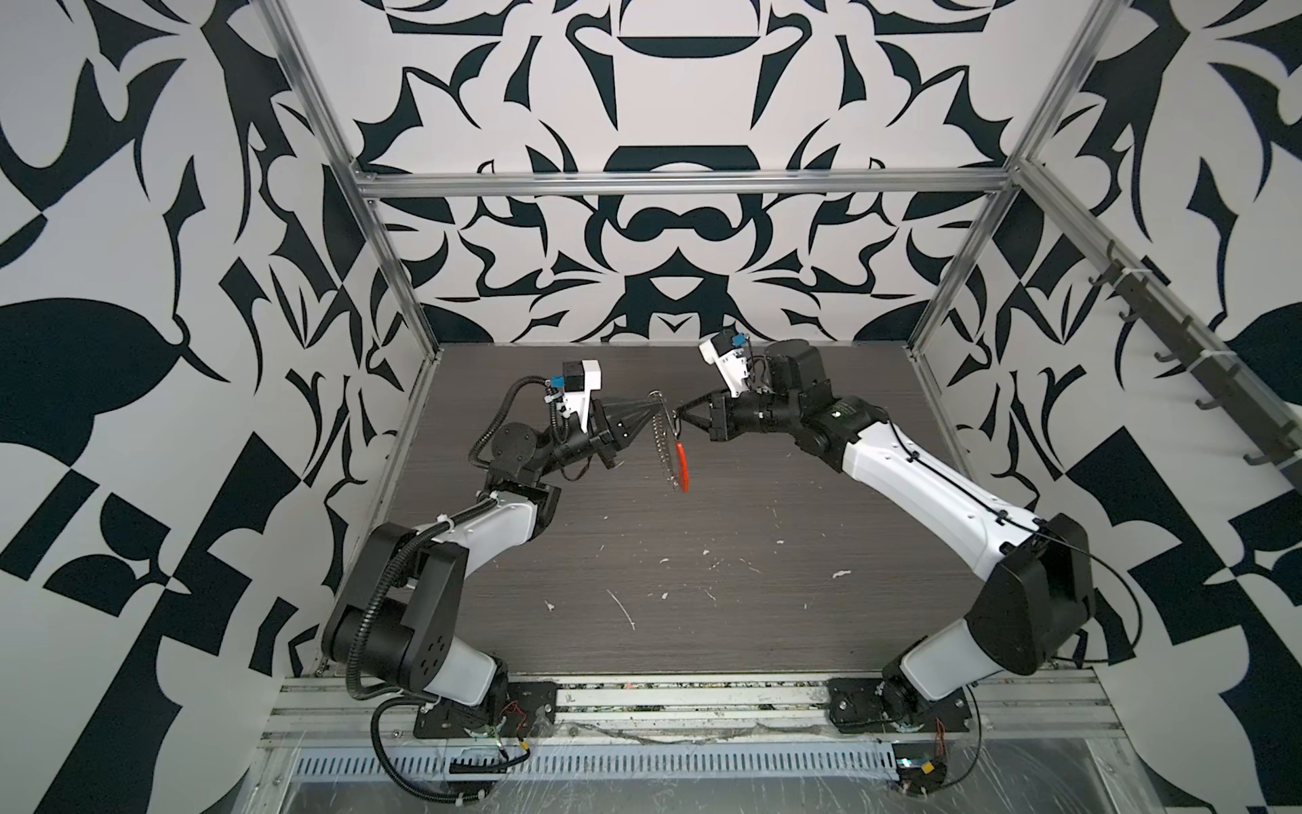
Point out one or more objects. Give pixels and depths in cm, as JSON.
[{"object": "small green-lit circuit board", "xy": [921, 771], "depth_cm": 71.4}, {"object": "aluminium frame front rail", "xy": [621, 711], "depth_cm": 76.4}, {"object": "aluminium frame back crossbar", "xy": [990, 184], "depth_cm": 96.5}, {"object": "white slotted cable duct", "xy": [757, 765], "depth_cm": 71.4}]
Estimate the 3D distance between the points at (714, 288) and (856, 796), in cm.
93.0
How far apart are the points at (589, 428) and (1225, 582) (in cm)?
78.3
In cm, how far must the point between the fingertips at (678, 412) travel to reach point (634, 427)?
9.2
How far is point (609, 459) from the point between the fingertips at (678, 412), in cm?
14.6
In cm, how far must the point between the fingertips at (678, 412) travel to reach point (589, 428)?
16.1
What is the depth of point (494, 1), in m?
0.757
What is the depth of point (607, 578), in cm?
88.4
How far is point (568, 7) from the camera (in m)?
0.764
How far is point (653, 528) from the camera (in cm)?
94.3
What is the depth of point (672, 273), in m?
1.130
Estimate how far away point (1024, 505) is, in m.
0.932
